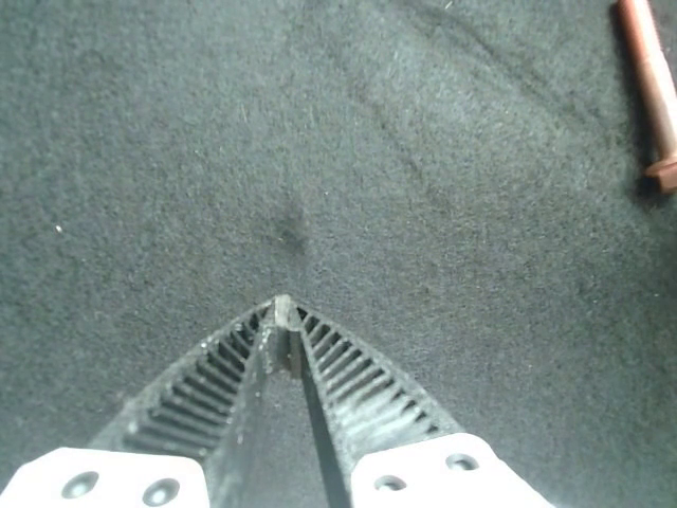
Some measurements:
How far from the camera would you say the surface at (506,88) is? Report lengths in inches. 6.6
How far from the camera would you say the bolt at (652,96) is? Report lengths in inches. 6.9
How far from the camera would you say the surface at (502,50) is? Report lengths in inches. 6.7
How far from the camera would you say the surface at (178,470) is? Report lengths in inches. 2.8
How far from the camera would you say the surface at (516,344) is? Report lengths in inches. 6.2
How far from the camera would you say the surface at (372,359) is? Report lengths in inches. 4.1
